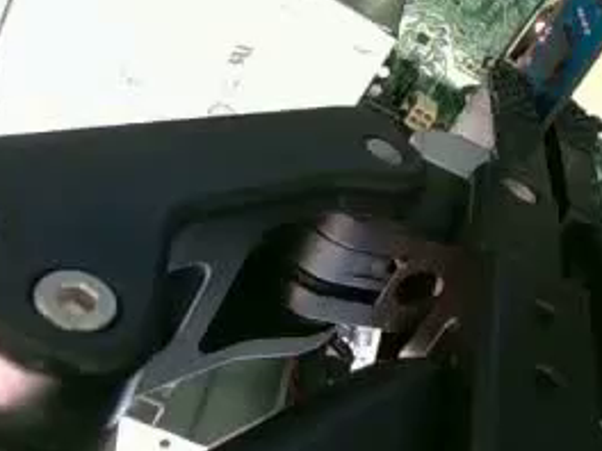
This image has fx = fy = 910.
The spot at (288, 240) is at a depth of 11.1 cm.
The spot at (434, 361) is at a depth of 9.0 cm.
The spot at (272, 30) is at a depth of 21.2 cm.
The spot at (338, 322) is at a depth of 11.2 cm.
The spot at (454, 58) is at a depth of 35.5 cm.
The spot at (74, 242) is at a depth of 8.1 cm.
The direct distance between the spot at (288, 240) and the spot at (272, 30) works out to 11.2 cm.
